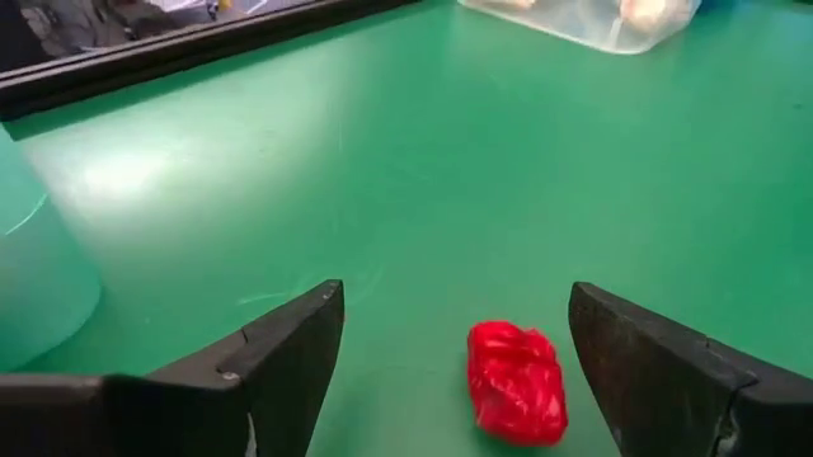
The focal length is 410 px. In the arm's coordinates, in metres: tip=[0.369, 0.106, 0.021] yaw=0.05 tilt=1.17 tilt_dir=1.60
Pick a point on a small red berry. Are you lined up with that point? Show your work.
Small red berry: pixel (517, 382)
Going straight down, the gripper lands at: (438, 365)
Gap right in the image ≈ 0.019 m
Gap up in the image ≈ -0.015 m
Image right, in the arm's axes = (cos(yaw), sin(yaw)) = (cos(0.05), sin(0.05)) = (0.999, 0.050)
Image up, in the arm's axes = (-sin(yaw), cos(yaw)) = (-0.050, 0.999)
Move = gap right · image right + gap up · image up = 0.019 · (0.999, 0.050) + (-0.015) · (-0.050, 0.999) = (0.020, -0.014) m
Target = tip + move = (0.369, 0.106) + (0.020, -0.014) = (0.389, 0.092) m
Distance to move = √(0.020² + (-0.014)²) = 0.024 m
Lined up (within 0.02 m)? 0.024 ≥ 0.02, so no
